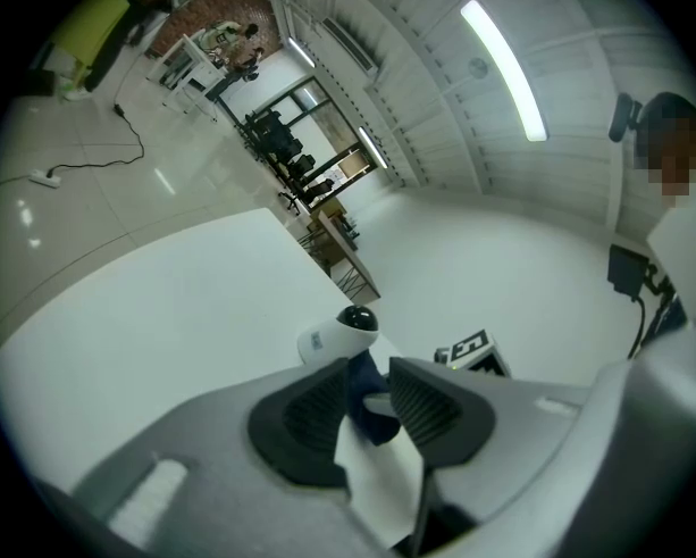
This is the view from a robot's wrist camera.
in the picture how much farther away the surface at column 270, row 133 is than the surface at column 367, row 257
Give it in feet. approx. 2.7 ft
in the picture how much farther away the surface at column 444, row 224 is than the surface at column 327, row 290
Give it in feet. approx. 4.9 ft
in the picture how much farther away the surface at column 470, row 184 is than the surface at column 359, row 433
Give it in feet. approx. 6.4 ft
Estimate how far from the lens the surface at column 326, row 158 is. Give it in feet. approx. 13.9 ft
